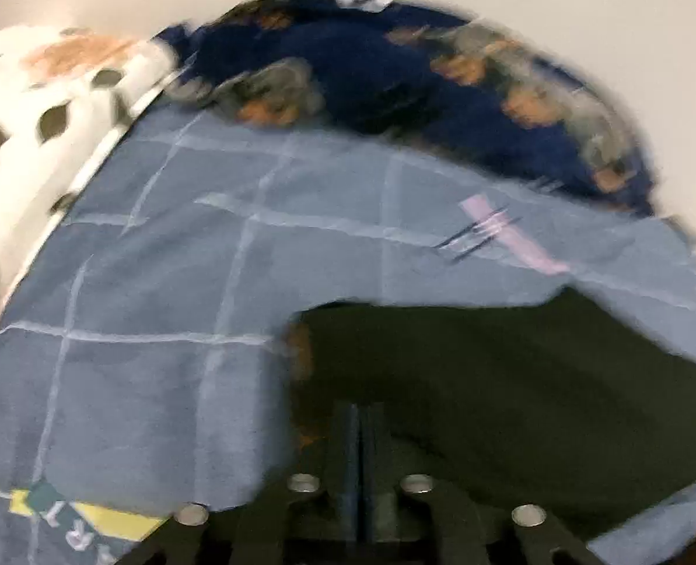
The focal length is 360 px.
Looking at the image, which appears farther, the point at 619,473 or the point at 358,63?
the point at 358,63

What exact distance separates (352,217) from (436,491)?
0.29 metres

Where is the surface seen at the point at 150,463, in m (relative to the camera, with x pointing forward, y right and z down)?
(0.172, -0.121, 0.105)

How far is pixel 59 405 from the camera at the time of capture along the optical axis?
0.17 meters

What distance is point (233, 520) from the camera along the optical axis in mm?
58

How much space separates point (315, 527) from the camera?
0.06 m

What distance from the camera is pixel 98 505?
14.6 centimetres

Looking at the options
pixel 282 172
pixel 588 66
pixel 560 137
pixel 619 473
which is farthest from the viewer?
pixel 588 66

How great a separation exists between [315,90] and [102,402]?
36.6cm

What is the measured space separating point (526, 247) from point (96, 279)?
1.394ft

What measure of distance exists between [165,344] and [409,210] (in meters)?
0.26

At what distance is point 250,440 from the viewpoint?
0.633ft

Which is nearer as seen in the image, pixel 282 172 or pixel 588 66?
pixel 282 172

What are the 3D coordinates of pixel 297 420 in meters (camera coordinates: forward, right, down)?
(0.202, -0.031, 0.082)

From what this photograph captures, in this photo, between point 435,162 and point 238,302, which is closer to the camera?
point 238,302

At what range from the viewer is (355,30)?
374 mm

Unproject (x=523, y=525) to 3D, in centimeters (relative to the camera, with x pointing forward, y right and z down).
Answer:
(5.0, 3.3, 4.5)

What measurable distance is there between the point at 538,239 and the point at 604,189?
21.5 cm

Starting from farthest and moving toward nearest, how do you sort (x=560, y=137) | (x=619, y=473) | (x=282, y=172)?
(x=560, y=137)
(x=282, y=172)
(x=619, y=473)

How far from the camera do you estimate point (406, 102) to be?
37.7 centimetres

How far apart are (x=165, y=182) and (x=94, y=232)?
8.6 centimetres

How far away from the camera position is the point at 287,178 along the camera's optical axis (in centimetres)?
34.3

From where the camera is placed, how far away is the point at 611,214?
50.0 centimetres
